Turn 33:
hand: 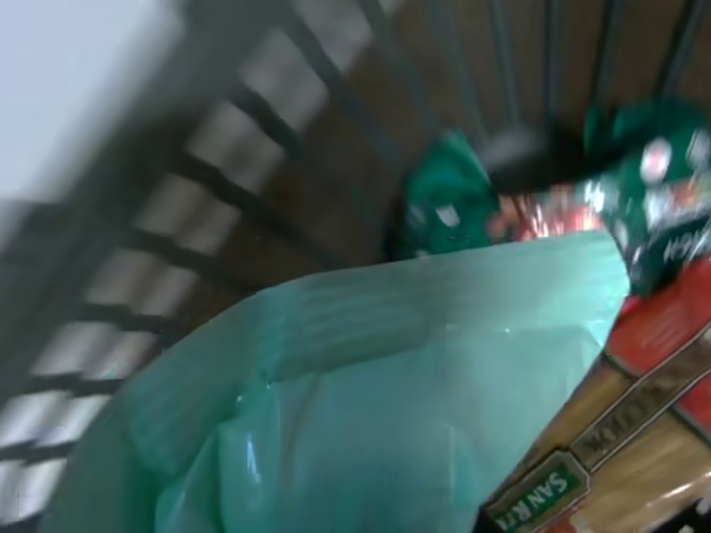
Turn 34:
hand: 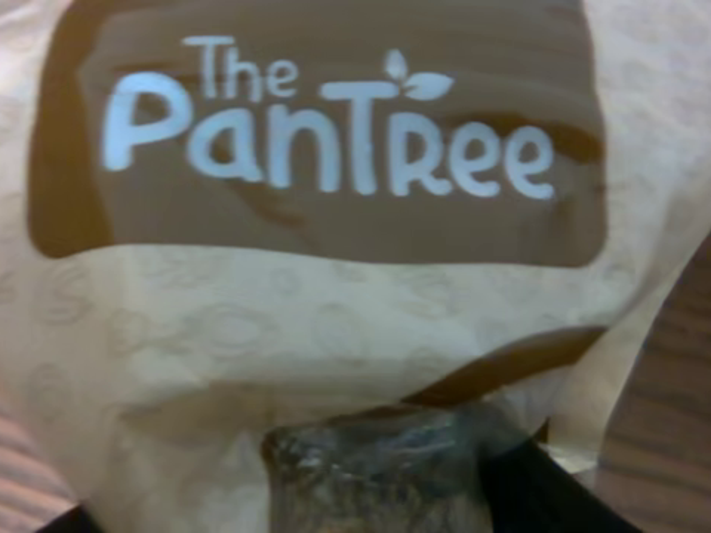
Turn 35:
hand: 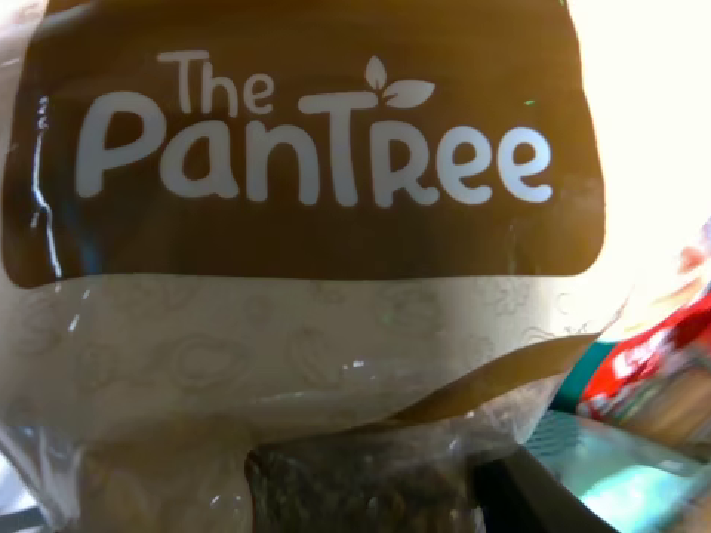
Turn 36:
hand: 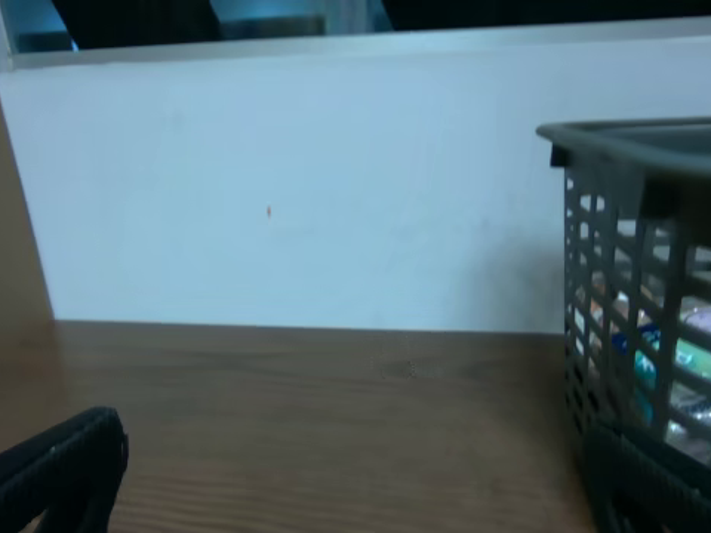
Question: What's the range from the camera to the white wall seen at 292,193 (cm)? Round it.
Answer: 62 centimeters

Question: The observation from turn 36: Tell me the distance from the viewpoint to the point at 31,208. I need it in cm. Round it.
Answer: 68 centimeters

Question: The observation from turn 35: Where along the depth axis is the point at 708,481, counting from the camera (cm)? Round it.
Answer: 18 centimeters

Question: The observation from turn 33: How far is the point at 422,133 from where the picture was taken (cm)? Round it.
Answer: 31 centimeters

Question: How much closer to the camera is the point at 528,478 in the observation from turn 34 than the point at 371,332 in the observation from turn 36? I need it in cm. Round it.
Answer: 59 centimeters

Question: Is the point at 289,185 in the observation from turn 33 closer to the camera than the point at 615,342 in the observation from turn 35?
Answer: no

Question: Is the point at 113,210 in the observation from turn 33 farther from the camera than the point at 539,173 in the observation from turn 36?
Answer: no

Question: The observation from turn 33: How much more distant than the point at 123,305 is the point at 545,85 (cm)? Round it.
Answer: 8 centimeters

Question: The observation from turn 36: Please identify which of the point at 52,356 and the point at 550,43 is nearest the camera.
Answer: the point at 550,43

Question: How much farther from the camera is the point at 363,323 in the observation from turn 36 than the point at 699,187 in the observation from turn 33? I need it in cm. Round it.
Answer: 44 centimeters

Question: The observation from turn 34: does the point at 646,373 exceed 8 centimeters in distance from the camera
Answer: yes

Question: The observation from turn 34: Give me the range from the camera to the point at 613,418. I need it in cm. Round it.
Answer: 10 centimeters

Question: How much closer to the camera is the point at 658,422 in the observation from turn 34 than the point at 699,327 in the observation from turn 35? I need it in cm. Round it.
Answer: 9 centimeters

